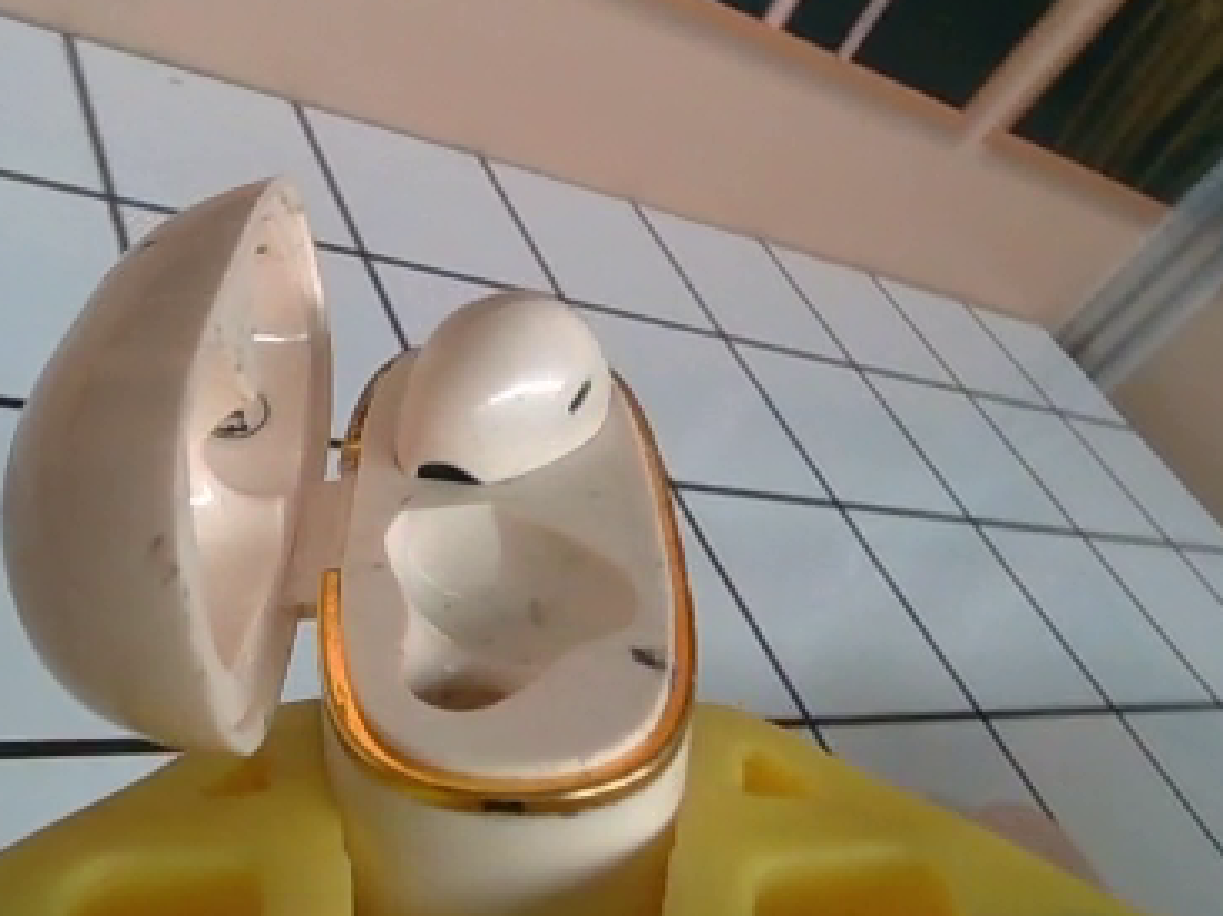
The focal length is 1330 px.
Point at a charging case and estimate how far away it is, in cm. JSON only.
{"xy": [506, 623], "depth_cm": 8.3}
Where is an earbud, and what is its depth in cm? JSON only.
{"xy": [512, 379], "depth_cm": 9.2}
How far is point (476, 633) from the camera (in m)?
0.082
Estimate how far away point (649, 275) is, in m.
0.619
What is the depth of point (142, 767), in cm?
28.4
